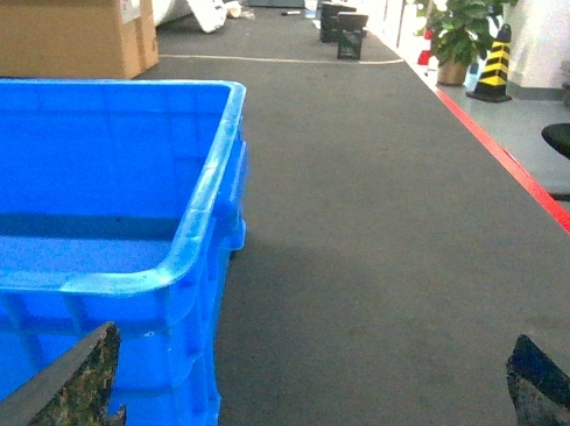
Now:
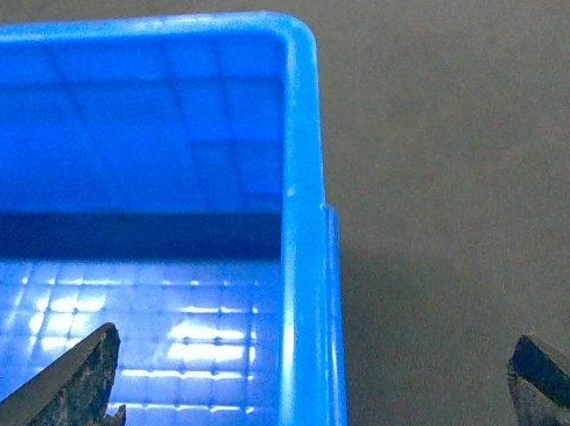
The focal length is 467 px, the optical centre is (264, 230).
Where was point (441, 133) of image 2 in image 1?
[341, 195]
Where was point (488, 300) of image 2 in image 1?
[362, 269]
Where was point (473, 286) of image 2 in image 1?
[353, 263]
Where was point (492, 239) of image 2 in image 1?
[368, 242]
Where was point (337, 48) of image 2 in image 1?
[276, 153]
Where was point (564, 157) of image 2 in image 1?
[421, 208]
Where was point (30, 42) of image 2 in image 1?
[90, 83]
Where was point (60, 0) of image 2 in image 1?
hidden
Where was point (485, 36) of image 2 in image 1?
[378, 153]
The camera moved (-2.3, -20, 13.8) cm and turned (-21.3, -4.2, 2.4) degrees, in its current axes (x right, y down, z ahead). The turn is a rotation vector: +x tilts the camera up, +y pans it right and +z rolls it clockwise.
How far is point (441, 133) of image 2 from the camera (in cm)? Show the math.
In image 1: (341, 195)
Lens distortion: small
Without the rotation = (341, 195) rotated by (21.3, 4.2, -2.4) degrees = (382, 0)
Shift in y = 0 - 133 = -133 px
Pixels from centre = 0 - 230 = -230 px
Depth = (focal length * move down - pixels from centre * move ahead) / shift = (467 * (-20) - (-230) * 13.8) / (-133) = (-9340 - (-3174)) / (-133) = -6166 / (-133) = 46.4 cm
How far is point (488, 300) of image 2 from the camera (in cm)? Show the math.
In image 1: (362, 269)
Lens distortion: small
Without the rotation = (362, 269) rotated by (21.3, 4.2, -2.4) degrees = (401, 85)
Shift in y = 85 - 300 = -215 px
Pixels from centre = 85 - 230 = -145 px
Depth = (focal length * move down - pixels from centre * move ahead) / shift = (467 * (-20) - (-145) * 13.8) / (-215) = (-9340 - (-2001)) / (-215) = -7339 / (-215) = 34.1 cm
